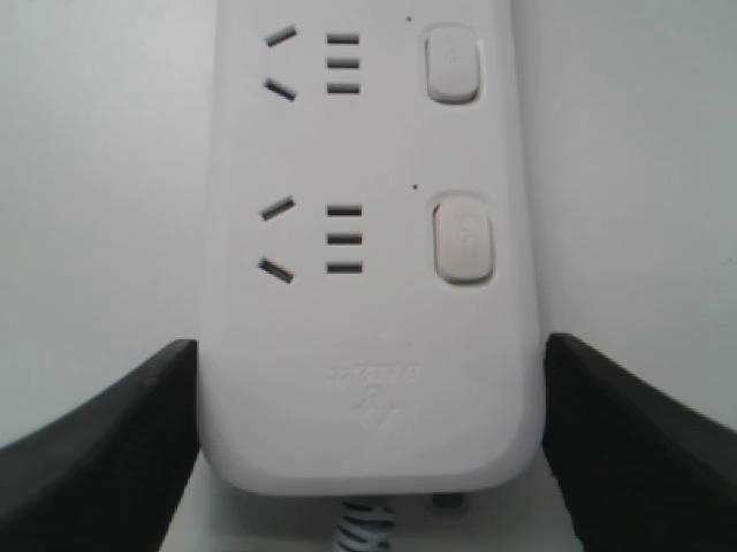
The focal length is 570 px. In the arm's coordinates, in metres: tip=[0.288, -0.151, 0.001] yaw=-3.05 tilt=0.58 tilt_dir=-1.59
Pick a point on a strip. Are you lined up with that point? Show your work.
Strip: at (369, 344)
Going straight down, the gripper lands at: (374, 401)
Offset right in the picture ~ -0.002 m
Offset up in the picture ~ 0.011 m
Picture right, in the arm's axes = (cos(yaw), sin(yaw)) = (cos(-3.05), sin(-3.05)) = (-0.996, -0.091)
Picture up, in the arm's axes = (-sin(yaw), cos(yaw)) = (0.091, -0.996)
Move = offset right * picture right + offset up * picture up = -0.002 * (-0.996, -0.091) + 0.011 * (0.091, -0.996) = (0.003, -0.011) m
Target = tip + move = (0.288, -0.151) + (0.003, -0.011) = (0.291, -0.162) m
Length of the move = sqrt(0.003**2 + (-0.011)**2) = 0.011 m
Lined up (within 0.02 m)? 0.011 < 0.02, so yes
